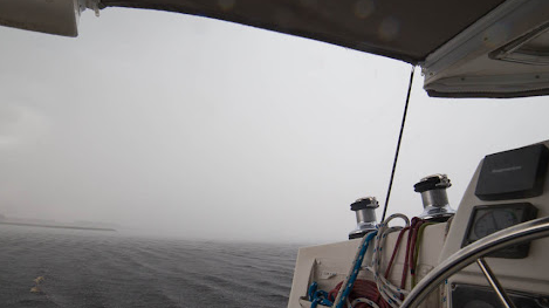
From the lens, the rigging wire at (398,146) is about 1.993m away.
